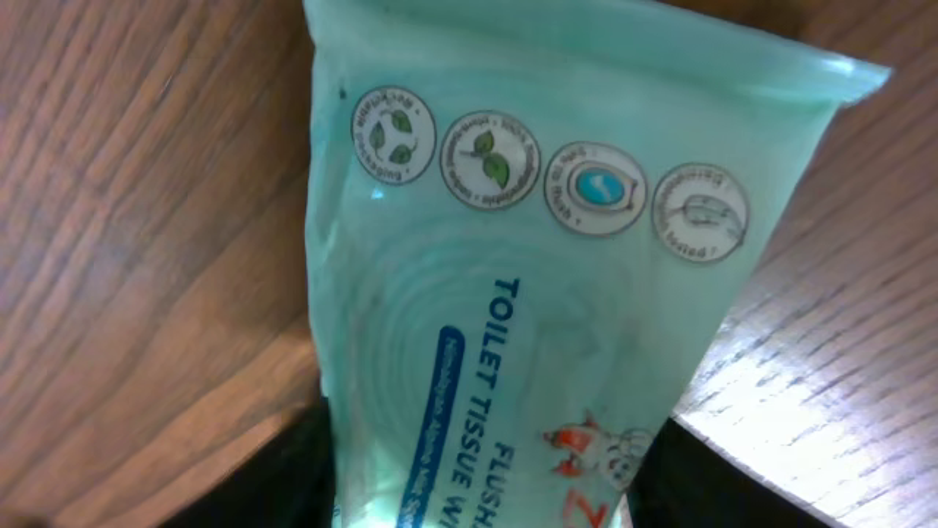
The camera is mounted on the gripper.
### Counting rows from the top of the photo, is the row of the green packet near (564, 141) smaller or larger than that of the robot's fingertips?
smaller

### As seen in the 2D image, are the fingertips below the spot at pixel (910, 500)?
no

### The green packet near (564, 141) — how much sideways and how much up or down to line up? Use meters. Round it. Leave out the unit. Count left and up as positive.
-0.02, 0.06

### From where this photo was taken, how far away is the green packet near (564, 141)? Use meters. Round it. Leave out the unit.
0.07

